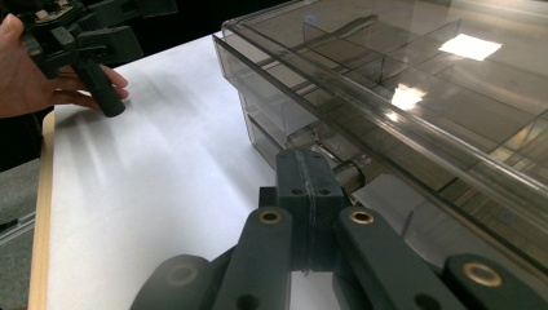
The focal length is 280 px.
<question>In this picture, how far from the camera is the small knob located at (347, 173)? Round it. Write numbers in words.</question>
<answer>Nine centimetres</answer>
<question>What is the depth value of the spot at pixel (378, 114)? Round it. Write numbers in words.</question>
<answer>Eight centimetres</answer>
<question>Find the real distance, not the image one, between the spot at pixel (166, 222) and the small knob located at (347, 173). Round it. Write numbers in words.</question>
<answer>Sixteen centimetres</answer>
